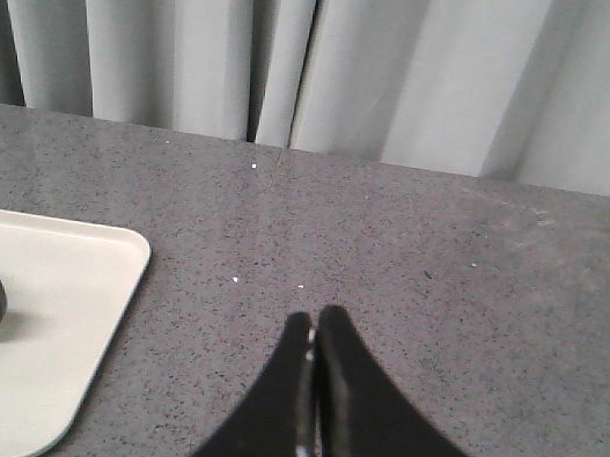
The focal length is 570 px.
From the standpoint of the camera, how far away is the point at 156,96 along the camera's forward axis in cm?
70.3

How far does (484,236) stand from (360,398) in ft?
1.809

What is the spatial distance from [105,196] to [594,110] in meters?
0.547

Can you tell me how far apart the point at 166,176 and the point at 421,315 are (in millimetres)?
306

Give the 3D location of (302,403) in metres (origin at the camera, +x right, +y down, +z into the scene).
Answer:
(0.000, 0.024, 0.081)

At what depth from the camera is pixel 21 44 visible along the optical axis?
2.137ft

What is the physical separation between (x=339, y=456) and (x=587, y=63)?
0.664m

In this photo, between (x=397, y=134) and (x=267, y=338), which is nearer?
(x=267, y=338)

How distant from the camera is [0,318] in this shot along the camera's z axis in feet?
1.355

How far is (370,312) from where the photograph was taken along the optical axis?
0.497m

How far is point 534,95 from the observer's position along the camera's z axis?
25.10 inches

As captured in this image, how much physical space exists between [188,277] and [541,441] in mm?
305

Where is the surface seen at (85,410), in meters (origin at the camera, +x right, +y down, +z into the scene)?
(-0.148, 0.122, 0.396)

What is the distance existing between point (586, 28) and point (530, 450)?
1.439 ft

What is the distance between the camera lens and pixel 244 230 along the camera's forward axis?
0.561 metres

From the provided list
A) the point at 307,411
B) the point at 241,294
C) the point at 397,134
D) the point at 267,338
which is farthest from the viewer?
the point at 397,134

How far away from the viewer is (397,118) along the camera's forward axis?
699 mm

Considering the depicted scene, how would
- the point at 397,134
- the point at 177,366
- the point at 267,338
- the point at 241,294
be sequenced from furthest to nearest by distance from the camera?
1. the point at 397,134
2. the point at 241,294
3. the point at 267,338
4. the point at 177,366

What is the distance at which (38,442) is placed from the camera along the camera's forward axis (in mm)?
371

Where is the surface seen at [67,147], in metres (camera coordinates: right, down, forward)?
(-0.263, -0.090, 0.635)

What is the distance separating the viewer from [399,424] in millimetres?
74

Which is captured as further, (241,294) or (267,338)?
(241,294)

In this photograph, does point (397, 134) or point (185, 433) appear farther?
point (397, 134)
